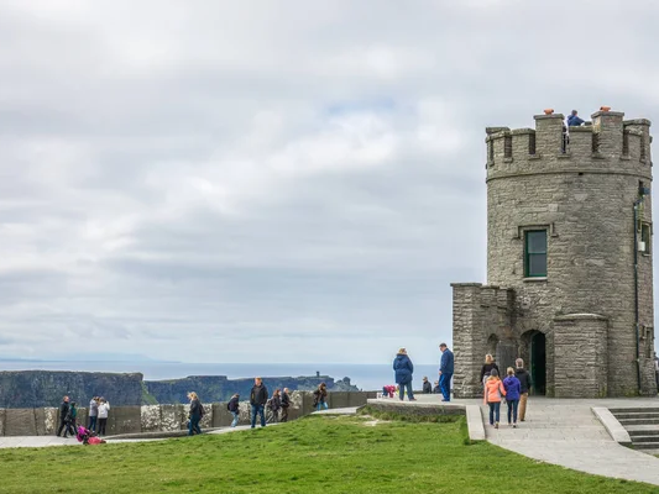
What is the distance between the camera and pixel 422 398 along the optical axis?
31.7 meters

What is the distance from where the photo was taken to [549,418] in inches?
992

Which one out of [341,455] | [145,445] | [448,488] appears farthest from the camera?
[145,445]

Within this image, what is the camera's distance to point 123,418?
113ft

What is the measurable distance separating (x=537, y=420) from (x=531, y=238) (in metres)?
9.19

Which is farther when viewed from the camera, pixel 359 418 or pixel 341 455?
pixel 359 418

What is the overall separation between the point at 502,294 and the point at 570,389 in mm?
3545

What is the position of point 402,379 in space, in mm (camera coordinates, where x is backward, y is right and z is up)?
(-29482, 2001, -3645)

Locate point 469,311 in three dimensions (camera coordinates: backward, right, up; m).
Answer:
(-30.74, 3.99, -1.86)

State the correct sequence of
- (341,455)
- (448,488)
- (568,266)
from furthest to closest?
(568,266)
(341,455)
(448,488)

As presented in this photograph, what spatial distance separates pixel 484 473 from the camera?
687 inches

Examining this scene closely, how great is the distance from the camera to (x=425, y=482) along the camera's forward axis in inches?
654

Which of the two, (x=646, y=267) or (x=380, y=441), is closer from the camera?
(x=380, y=441)

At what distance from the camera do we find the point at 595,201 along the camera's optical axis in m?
32.1

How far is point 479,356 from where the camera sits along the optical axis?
102 ft

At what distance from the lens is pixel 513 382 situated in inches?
927

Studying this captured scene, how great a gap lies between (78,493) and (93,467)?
436cm

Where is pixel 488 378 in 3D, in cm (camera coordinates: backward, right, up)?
(-2324, 345, -285)

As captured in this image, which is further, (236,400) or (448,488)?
(236,400)

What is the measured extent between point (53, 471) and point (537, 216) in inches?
687

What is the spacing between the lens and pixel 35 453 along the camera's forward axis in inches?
961

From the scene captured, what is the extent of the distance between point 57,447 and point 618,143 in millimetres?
18399

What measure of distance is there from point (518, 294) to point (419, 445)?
1161 cm
